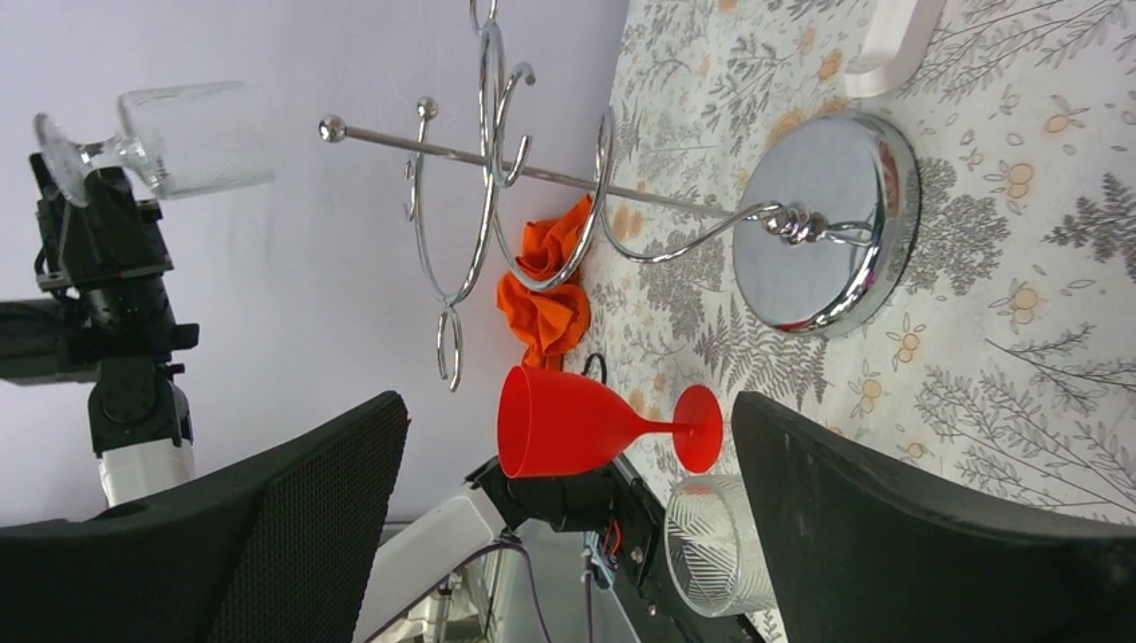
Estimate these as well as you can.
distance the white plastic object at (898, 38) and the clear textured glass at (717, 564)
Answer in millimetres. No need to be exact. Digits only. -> 300
